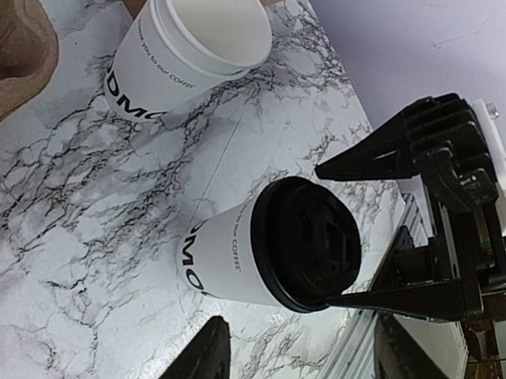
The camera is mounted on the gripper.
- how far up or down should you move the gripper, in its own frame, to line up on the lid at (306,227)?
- It's 3.6 centimetres down.
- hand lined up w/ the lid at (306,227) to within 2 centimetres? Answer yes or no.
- no
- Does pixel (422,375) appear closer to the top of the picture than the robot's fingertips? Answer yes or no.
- No.
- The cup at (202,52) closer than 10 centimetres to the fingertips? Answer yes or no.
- no
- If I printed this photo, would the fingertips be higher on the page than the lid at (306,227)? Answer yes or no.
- No.
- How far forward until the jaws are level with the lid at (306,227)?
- Around 10.1 centimetres to go.
